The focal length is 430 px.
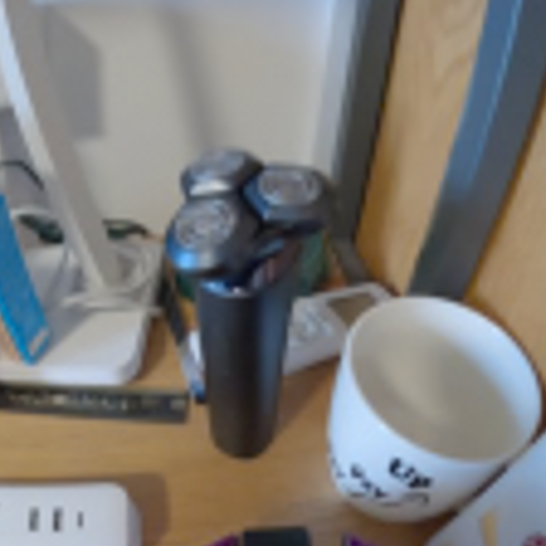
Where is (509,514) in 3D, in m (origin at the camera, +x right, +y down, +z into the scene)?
(0.081, 0.077, 0.111)

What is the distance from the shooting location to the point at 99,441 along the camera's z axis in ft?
0.757

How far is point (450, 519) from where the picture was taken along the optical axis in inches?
7.84

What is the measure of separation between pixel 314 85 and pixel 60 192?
0.782ft

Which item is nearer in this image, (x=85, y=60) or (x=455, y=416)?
(x=455, y=416)

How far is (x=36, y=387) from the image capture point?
0.253m

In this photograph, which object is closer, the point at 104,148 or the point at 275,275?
the point at 275,275

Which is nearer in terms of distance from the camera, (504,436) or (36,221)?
(504,436)

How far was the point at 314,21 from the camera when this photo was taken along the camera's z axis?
32.1cm

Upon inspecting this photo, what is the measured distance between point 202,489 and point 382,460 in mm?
110

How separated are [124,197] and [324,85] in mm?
212

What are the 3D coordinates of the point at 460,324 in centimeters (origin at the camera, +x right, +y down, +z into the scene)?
(9.8, 2.3, 20.8)

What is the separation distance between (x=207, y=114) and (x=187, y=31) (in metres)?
0.083

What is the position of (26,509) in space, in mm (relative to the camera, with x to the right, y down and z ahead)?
(-130, 112, 167)

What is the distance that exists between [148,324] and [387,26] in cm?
28.9

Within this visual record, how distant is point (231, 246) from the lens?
13.4cm

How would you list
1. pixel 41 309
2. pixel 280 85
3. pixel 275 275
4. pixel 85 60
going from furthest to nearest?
pixel 280 85
pixel 85 60
pixel 41 309
pixel 275 275

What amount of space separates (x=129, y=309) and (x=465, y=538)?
0.246 metres

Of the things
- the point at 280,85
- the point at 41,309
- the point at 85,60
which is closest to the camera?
the point at 41,309

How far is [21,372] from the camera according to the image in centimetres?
24.3

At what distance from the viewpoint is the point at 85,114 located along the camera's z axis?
1.104 ft

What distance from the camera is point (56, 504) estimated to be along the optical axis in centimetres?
17.1

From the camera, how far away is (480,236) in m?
0.201
